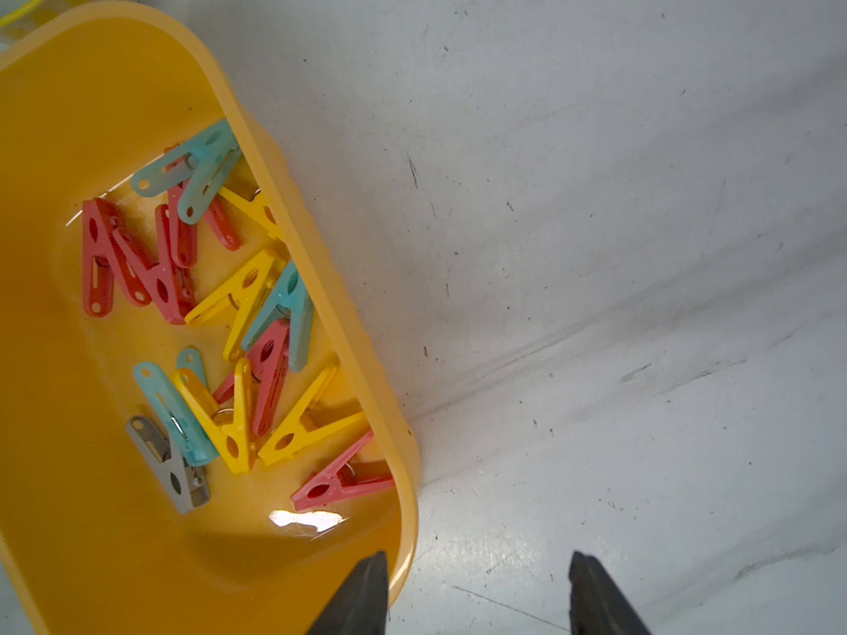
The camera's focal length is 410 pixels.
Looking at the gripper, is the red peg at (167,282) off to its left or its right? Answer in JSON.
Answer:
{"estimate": "left"}
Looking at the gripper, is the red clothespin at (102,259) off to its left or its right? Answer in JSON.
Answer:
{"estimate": "left"}
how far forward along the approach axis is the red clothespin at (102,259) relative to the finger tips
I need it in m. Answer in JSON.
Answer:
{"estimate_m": 0.148}
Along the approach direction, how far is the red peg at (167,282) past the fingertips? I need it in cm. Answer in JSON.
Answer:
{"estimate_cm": 13.4}
